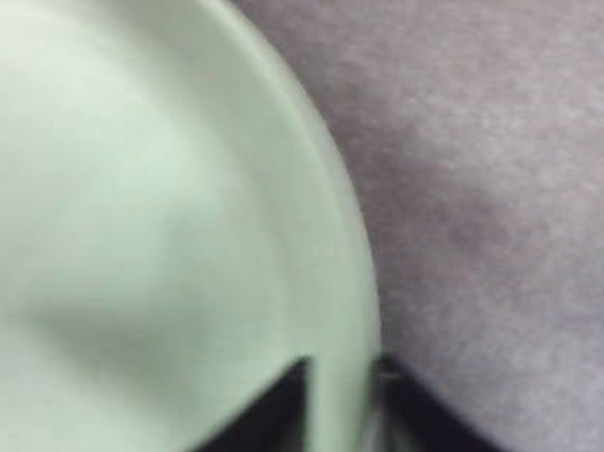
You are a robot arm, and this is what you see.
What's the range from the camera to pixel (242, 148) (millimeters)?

161 mm.

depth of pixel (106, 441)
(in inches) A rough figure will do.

7 in.

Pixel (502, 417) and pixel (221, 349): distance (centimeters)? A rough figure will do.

7 cm.

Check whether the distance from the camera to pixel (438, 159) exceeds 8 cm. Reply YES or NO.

YES.

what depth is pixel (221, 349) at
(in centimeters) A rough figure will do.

17 cm.

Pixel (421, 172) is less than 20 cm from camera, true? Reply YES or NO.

YES.

